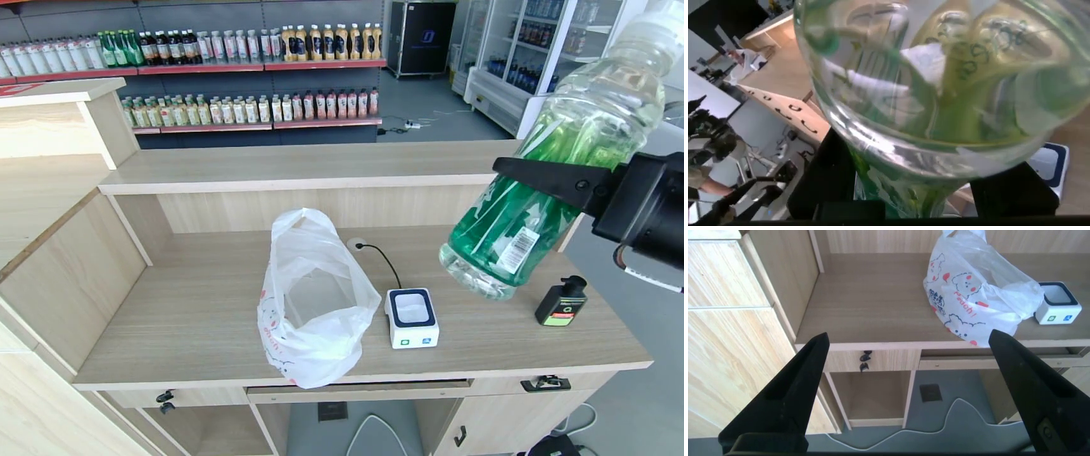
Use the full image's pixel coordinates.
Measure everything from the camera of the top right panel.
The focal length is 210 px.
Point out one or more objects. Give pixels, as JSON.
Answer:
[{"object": "bottle", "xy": [939, 93]}]

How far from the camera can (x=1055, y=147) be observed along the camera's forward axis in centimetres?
46.8

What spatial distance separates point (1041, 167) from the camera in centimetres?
43.1
